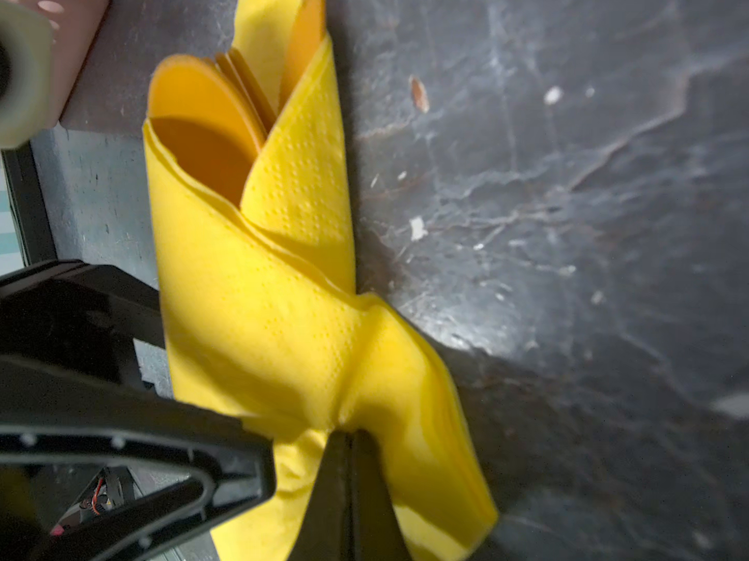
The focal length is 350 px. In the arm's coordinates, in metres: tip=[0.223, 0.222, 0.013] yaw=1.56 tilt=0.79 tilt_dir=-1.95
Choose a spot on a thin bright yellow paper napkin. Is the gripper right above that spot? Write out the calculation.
Thin bright yellow paper napkin: pixel (293, 354)
Spot straight below the gripper: (360, 446)
Error right in the image ≈ -0.008 m
Error up in the image ≈ 0.029 m
Image right, in the arm's axes = (cos(yaw), sin(yaw)) = (cos(1.56), sin(1.56)) = (0.011, 1.000)
Image up, in the arm's axes = (-sin(yaw), cos(yaw)) = (-1.000, 0.011)
Move = error right * image right + error up * image up = -0.008 * (0.011, 1.000) + 0.029 * (-1.000, 0.011) = (-0.029, -0.008) m
Goal = tip + move = (0.223, 0.222) + (-0.029, -0.008) = (0.194, 0.214) m
Length of the move = sqrt((-0.029)^2 + (-0.008)^2) = 0.030 m
Lined up (within 0.02 m)? 0.030 >= 0.02, so no
